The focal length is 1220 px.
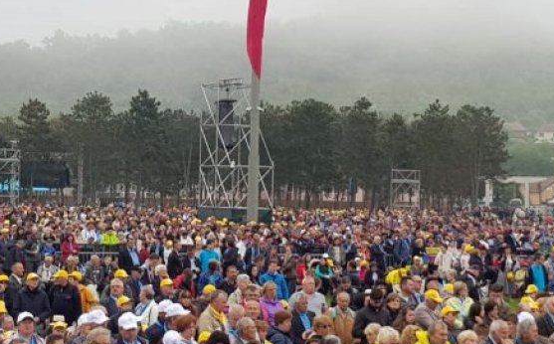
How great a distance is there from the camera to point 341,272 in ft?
84.0

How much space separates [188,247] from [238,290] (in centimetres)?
1204

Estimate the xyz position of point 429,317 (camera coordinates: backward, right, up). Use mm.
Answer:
(-13674, 1707, -1635)

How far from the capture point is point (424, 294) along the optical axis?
54.0ft

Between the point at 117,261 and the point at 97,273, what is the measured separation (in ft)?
8.92

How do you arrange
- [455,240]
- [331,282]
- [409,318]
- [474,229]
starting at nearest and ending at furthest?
[409,318] → [331,282] → [455,240] → [474,229]

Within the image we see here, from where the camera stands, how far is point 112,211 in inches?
2066

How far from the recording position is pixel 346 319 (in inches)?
570

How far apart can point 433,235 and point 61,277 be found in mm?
21833

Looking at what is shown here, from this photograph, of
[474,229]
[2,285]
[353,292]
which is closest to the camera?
[2,285]

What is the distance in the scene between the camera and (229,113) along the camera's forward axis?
50.4 m

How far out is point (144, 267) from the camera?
2178cm

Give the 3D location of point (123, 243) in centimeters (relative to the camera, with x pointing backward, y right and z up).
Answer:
(-2898, -366, -170)

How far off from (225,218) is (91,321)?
34.1 meters

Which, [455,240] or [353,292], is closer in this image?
[353,292]

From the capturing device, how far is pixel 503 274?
89.2ft

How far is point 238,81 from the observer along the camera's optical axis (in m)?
50.6

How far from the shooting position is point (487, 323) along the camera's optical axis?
1374 cm

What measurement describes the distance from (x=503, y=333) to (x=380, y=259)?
725 inches

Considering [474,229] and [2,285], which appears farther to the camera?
[474,229]

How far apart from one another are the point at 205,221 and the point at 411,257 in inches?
455

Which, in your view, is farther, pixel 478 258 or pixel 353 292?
pixel 478 258

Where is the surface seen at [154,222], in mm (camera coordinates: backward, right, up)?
(-39508, -3983, -1636)
